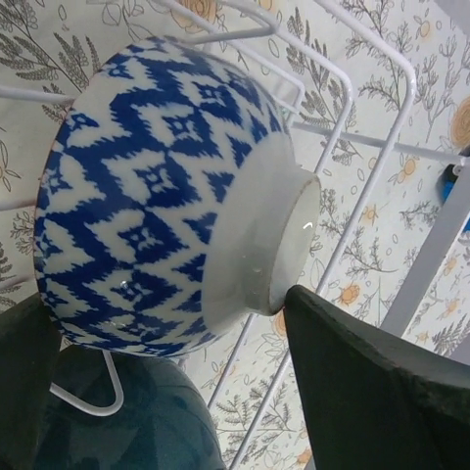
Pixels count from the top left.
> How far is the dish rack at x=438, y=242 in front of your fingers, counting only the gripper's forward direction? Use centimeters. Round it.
2
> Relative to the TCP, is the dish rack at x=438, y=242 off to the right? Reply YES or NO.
YES
